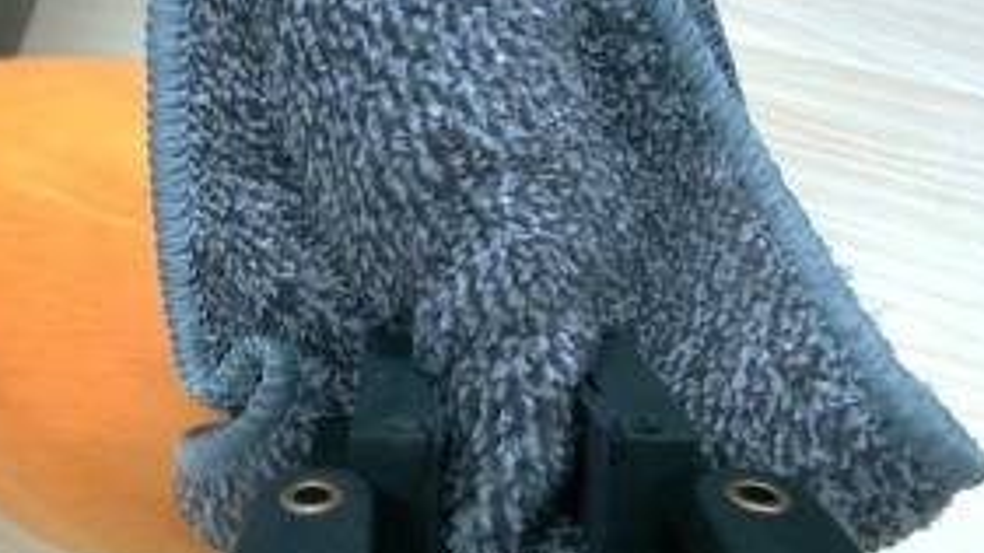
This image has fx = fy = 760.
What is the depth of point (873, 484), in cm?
8.7
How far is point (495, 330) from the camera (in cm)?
8.1
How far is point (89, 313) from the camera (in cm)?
13.7
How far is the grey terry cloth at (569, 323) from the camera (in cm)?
8.8
